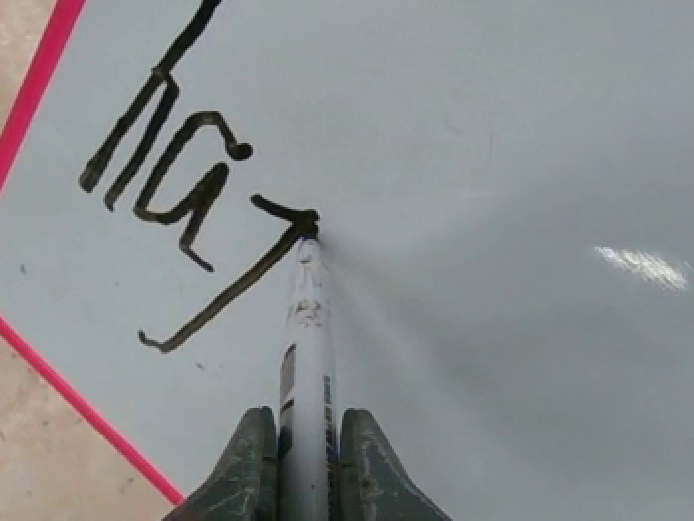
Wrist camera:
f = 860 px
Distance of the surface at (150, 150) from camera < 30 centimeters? Yes
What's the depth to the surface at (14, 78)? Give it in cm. 30.7 centimeters
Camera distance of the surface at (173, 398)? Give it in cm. 24.2 centimeters
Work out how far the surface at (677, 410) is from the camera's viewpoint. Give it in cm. 17.7 centimeters
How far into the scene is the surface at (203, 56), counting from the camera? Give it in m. 0.186 meters
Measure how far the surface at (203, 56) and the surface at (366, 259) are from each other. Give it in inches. 2.2 inches
